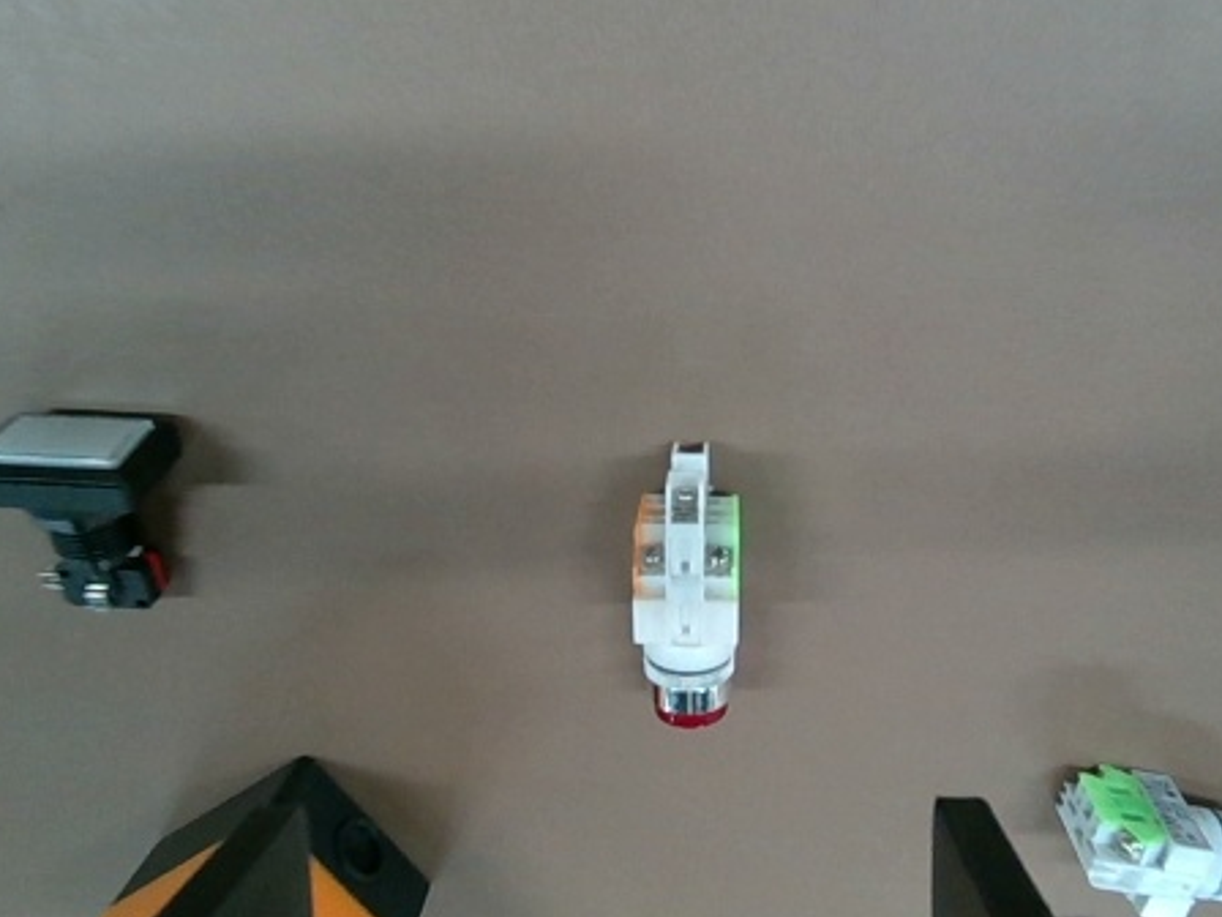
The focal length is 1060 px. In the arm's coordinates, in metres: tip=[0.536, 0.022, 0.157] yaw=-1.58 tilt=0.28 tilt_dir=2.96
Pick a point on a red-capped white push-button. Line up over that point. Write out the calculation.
Red-capped white push-button: at (688, 590)
Where the gripper would land: (679, 471)
Gap right in the picture ≈ 0.003 m
Gap up in the picture ≈ -0.031 m
Picture right, in the arm's axes = (cos(yaw), sin(yaw)) = (cos(-1.58), sin(-1.58)) = (-0.009, -1.000)
Picture up, in the arm's axes = (-sin(yaw), cos(yaw)) = (1.000, -0.009)
Move = gap right · picture right + gap up · picture up = 0.003 · (-0.009, -1.000) + (-0.031) · (1.000, -0.009) = (-0.031, -0.003) m
Target = tip + move = (0.536, 0.022) + (-0.031, -0.003) = (0.505, 0.019) m
Length of the move = √((-0.031)² + (-0.003)²) = 0.031 m
Lined up before the move (within 0.02 m)? 0.031 ≥ 0.02, so no
